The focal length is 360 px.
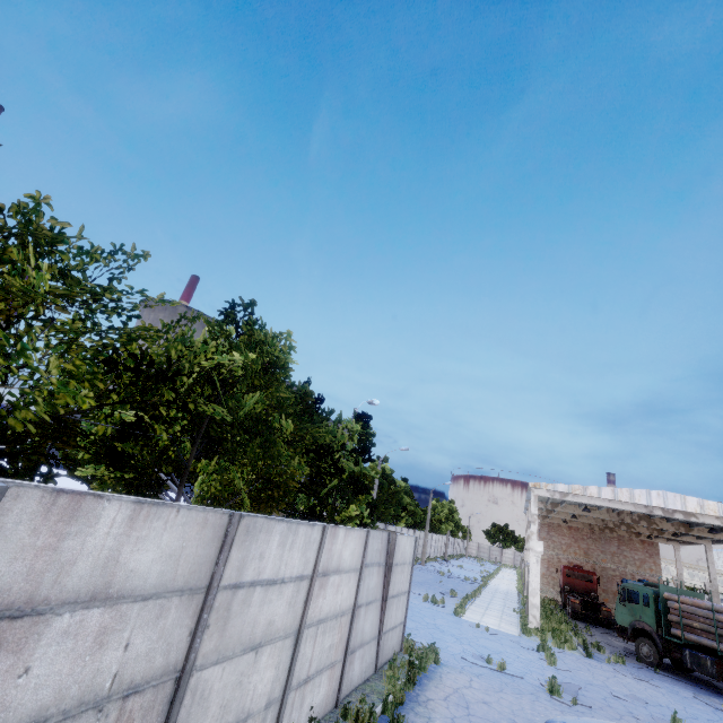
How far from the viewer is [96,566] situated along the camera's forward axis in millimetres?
3451

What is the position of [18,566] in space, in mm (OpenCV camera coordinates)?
(-2762, 1652, 2912)

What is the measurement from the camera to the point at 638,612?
19922 mm

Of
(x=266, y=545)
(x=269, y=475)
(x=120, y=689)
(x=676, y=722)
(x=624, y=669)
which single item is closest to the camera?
(x=120, y=689)

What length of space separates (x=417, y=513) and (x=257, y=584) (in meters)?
54.8

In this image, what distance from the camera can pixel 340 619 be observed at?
8312 mm

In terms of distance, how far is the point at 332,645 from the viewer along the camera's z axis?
8.00 metres

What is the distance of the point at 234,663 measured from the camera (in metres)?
5.15

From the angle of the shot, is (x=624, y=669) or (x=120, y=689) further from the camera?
(x=624, y=669)

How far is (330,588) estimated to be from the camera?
7.81 m

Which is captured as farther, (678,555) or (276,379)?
(678,555)

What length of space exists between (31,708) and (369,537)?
8318 millimetres

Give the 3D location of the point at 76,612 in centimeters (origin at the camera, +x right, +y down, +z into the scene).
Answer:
(-261, 230, 330)

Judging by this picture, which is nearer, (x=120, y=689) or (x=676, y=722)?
(x=120, y=689)

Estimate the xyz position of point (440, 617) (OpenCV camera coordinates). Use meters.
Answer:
(4.20, 13.68, 19.33)

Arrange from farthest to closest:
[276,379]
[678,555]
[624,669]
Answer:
[678,555] > [624,669] > [276,379]

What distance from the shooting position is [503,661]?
14.3 m

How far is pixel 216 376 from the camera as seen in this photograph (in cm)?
713

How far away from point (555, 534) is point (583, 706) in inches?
1259

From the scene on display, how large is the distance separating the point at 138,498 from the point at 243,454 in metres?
3.75

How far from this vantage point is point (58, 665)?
3188 millimetres

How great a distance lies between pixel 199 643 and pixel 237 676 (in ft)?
4.05

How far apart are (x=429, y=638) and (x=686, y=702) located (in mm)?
10307
